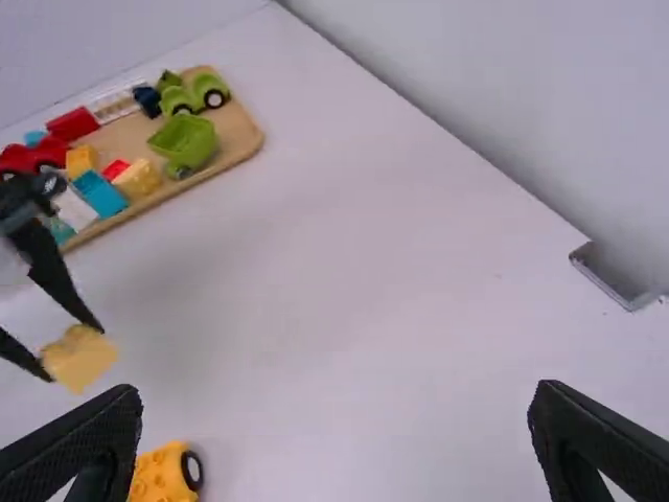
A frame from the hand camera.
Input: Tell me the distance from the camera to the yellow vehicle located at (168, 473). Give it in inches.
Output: 11.1 in.
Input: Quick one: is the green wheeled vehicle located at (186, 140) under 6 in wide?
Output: Yes.
